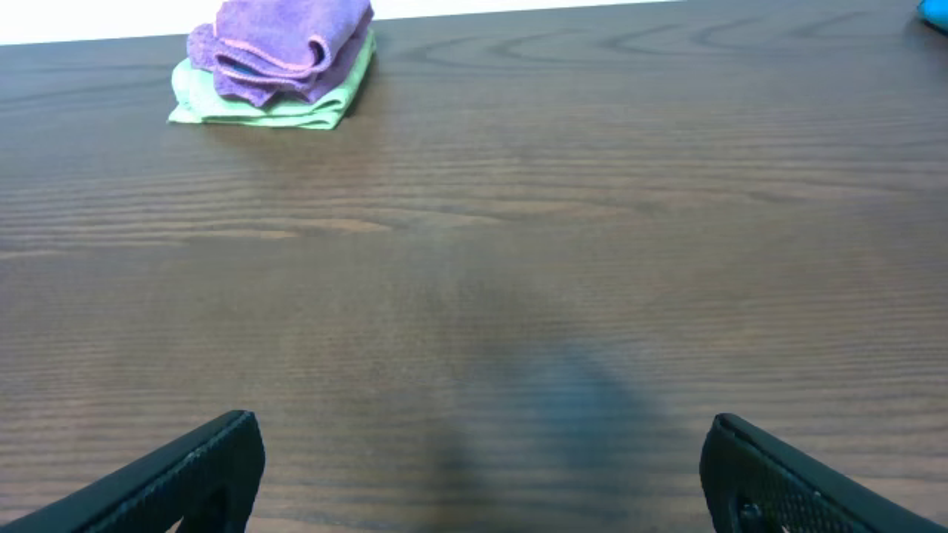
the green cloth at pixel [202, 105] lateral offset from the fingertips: 229 mm left
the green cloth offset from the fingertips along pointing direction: 347 mm
